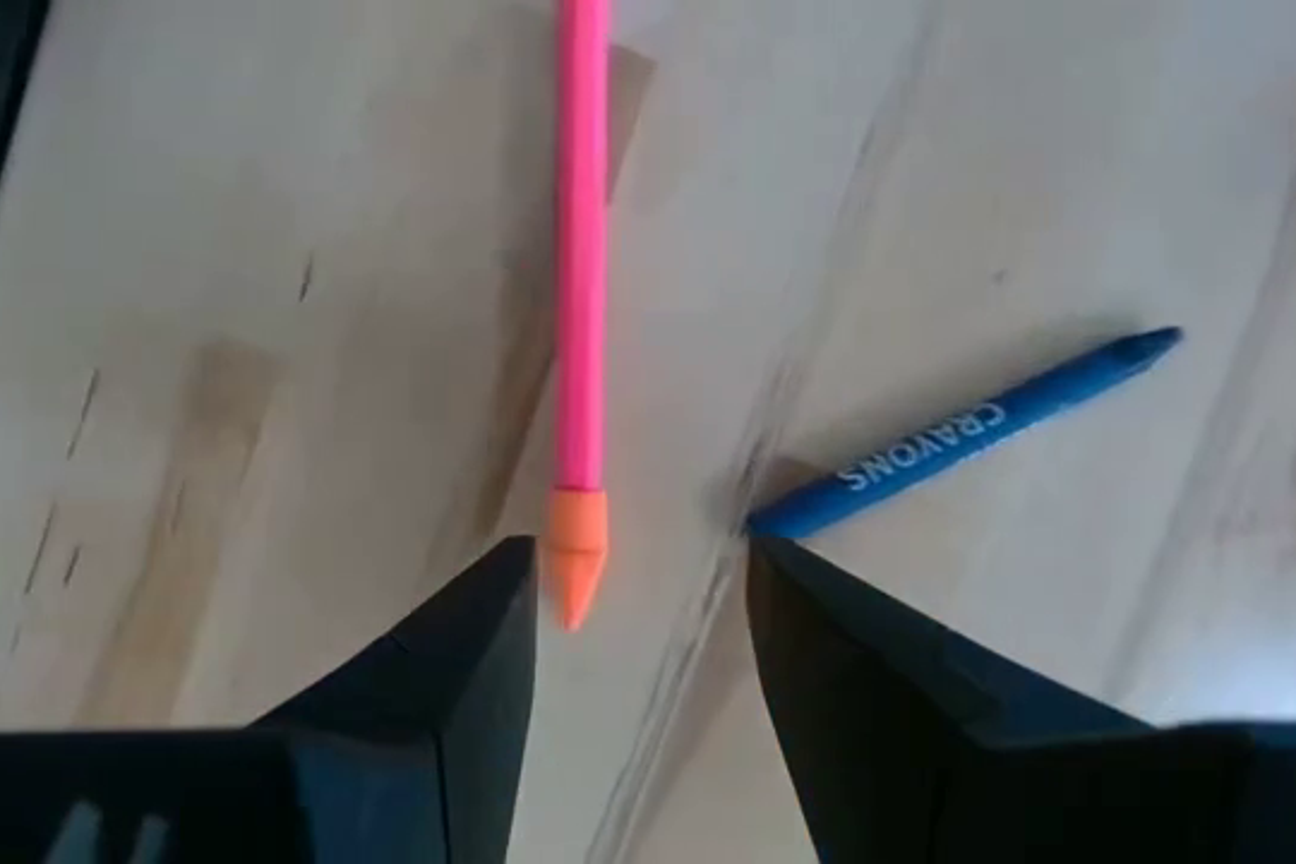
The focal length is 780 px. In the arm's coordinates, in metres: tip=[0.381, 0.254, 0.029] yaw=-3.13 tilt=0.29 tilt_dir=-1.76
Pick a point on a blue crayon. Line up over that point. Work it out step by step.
Blue crayon: pixel (930, 452)
Going straight down, the gripper lands at: (625, 522)
Gap right in the picture ≈ 0.057 m
Gap up in the picture ≈ 0.013 m
Picture right, in the arm's axes = (cos(yaw), sin(yaw)) = (cos(-3.13), sin(-3.13)) = (-1.000, -0.012)
Picture up, in the arm's axes = (-sin(yaw), cos(yaw)) = (0.012, -1.000)
Move = gap right * picture right + gap up * picture up = 0.057 * (-1.000, -0.012) + 0.013 * (0.012, -1.000) = (-0.057, -0.014) m
Goal = tip + move = (0.381, 0.254) + (-0.057, -0.014) = (0.324, 0.240) m
Distance to move = sqrt((-0.057)^2 + (-0.014)^2) = 0.059 m
Already lined up (within 0.02 m)? 0.059 >= 0.02, so no
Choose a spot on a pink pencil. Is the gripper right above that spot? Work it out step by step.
Pink pencil: pixel (577, 507)
Going straight down, the gripper lands at: (625, 522)
Gap right in the picture ≈ -0.009 m
Gap up in the picture ≈ 0.004 m
Picture right, in the arm's axes = (cos(yaw), sin(yaw)) = (cos(-3.13), sin(-3.13)) = (-1.000, -0.012)
Picture up, in the arm's axes = (-sin(yaw), cos(yaw)) = (0.012, -1.000)
Move = gap right * picture right + gap up * picture up = -0.009 * (-1.000, -0.012) + 0.004 * (0.012, -1.000) = (0.009, -0.004) m
Goal = tip + move = (0.381, 0.254) + (0.009, -0.004) = (0.390, 0.250) m
Distance to move = sqrt(0.009^2 + (-0.004)^2) = 0.010 m
Lined up (within 0.02 m)? 0.010 < 0.02, so yes
